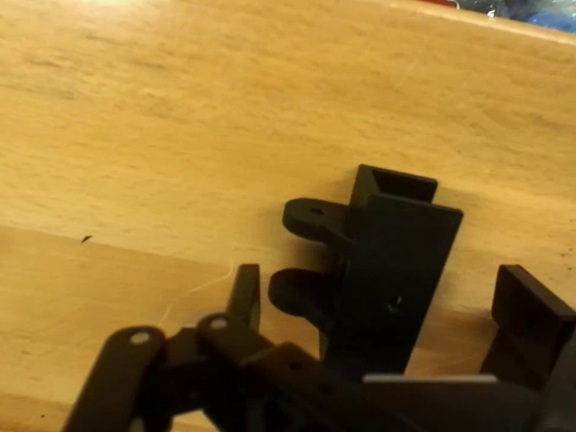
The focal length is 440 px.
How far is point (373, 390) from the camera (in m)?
0.09
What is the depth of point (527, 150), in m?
0.17
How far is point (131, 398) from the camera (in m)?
0.09
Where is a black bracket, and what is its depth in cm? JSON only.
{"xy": [388, 233], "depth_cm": 14.4}
